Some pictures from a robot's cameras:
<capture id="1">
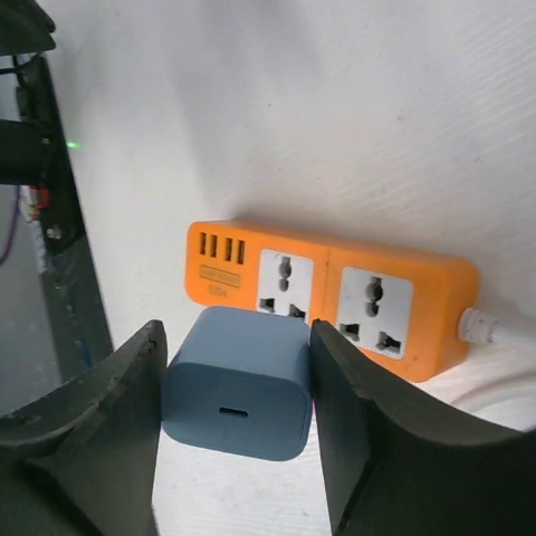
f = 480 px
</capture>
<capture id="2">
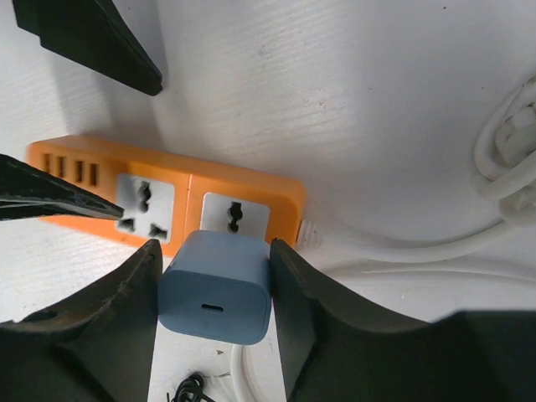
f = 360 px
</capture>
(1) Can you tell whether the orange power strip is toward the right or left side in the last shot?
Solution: left
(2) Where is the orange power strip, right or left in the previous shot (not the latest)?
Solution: right
